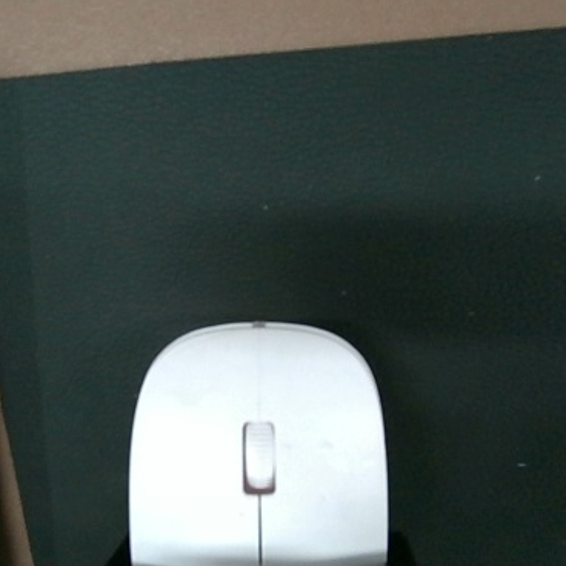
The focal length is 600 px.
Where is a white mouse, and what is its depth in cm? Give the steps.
Pixel: (259, 460)
Edge pixels: (131, 520), (386, 520)
Apparent size = 386 - 131 = 255 px
Physical size: about 5.8 cm
Depth = focal length * physical size / apparent size = 600 * 5.8 / 255 = 13.6 cm
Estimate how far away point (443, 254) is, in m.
0.149
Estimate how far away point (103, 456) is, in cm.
16.9
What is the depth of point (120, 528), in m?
0.174
